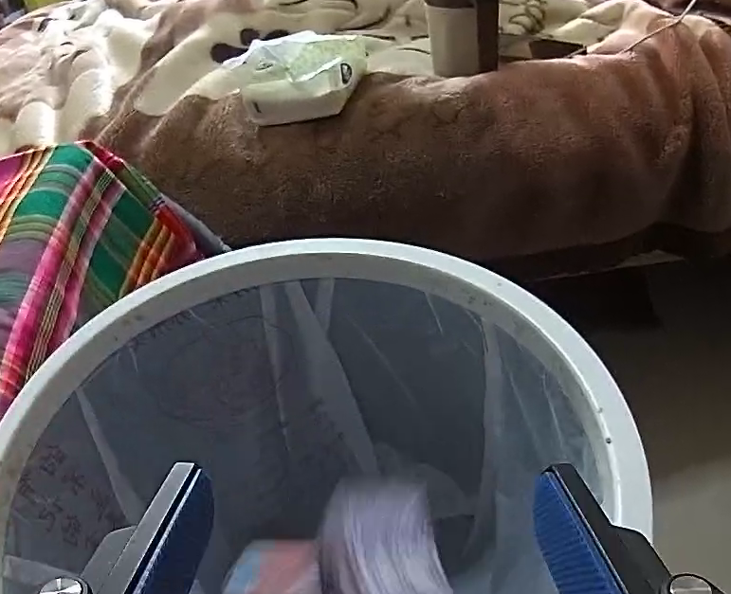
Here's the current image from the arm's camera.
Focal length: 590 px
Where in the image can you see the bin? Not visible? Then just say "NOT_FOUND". (x=610, y=384)
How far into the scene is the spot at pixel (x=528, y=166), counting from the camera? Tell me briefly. In this image, the depth of the spot at pixel (x=528, y=166) is roughly 513 mm.
